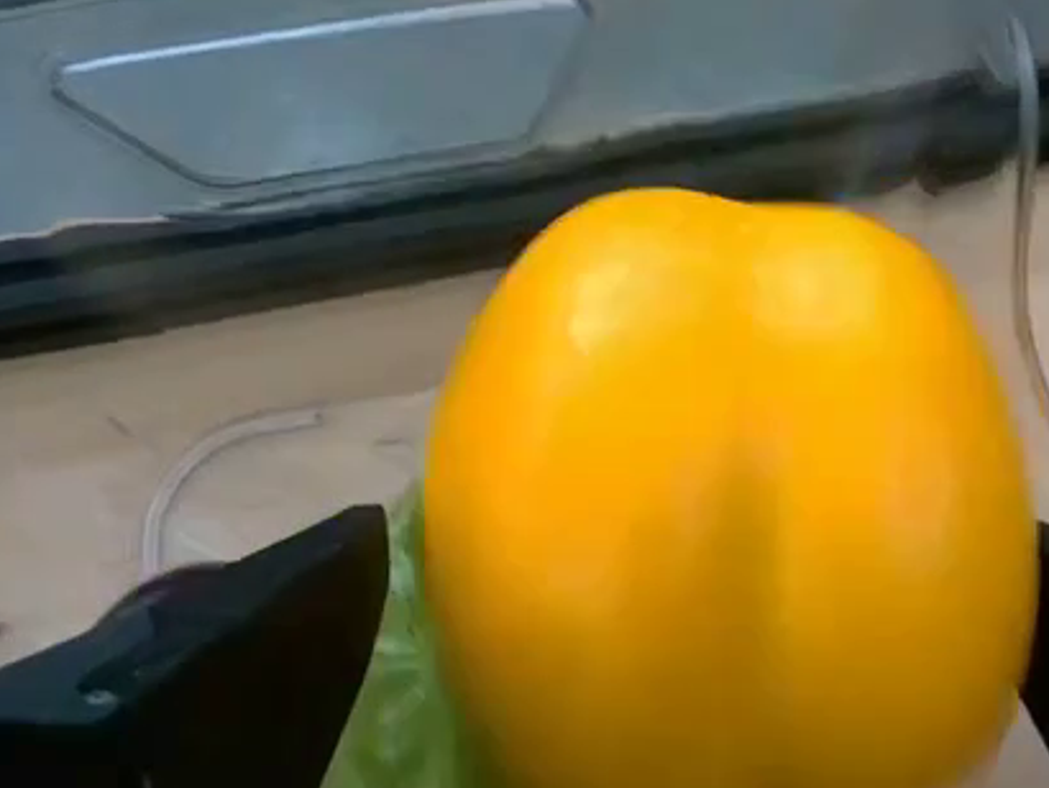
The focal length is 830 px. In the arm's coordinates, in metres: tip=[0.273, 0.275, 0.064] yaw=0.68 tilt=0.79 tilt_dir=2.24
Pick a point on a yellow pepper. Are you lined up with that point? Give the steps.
Yellow pepper: pixel (730, 523)
Going straight down, the gripper lands at: (672, 560)
Gap right in the image ≈ 0.003 m
Gap up in the image ≈ -0.005 m, after correcting for the viewing angle (in raw pixels, the point is above the landing spot)
Image right, in the arm's axes = (cos(yaw), sin(yaw)) = (cos(0.68), sin(0.68)) = (0.778, 0.629)
Image up, in the arm's axes = (-sin(yaw), cos(yaw)) = (-0.629, 0.778)
Move = gap right × image right + gap up × image up = 0.003 × (0.778, 0.629) + (-0.005) × (-0.629, 0.778) = (0.005, -0.002) m
New position = tip + move = (0.273, 0.275) + (0.005, -0.002) = (0.278, 0.273) m
Length of the move = √(0.005² + (-0.002)²) = 0.005 m
Lined up (within 0.02 m)? 0.005 < 0.02, so yes
